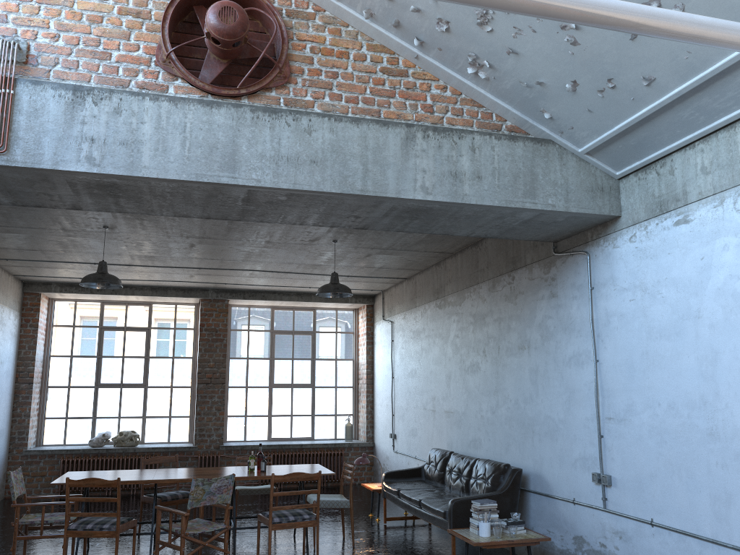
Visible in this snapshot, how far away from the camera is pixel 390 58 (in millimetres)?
5608

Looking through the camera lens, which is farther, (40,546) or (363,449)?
(363,449)

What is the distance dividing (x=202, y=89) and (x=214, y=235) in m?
3.61

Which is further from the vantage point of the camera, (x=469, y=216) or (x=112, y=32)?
(x=469, y=216)

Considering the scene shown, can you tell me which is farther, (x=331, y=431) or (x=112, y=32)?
(x=331, y=431)

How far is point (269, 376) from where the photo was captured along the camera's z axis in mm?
13713

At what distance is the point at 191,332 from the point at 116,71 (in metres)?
9.13

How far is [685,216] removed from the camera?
508cm

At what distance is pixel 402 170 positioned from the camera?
5337mm

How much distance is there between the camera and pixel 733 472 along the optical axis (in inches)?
178

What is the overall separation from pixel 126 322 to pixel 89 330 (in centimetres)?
71

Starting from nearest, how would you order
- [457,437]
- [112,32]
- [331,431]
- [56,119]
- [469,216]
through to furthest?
[56,119], [112,32], [469,216], [457,437], [331,431]

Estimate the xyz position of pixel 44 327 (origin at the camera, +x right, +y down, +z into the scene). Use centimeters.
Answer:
(-634, 98, 1249)

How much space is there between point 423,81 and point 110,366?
990 centimetres

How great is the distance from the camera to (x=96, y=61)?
4920 millimetres

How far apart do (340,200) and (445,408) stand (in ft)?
17.1

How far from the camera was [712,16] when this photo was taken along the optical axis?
13.0ft

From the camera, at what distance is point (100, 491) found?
1168 cm

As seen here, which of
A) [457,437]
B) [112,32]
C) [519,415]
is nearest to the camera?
[112,32]

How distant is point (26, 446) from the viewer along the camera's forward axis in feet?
38.1

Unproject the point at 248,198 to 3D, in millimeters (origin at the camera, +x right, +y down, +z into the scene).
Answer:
(-1000, -654, 5297)

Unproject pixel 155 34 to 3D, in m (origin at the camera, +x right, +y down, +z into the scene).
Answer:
(-1.70, -1.93, 5.08)

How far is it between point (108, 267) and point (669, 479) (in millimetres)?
8860
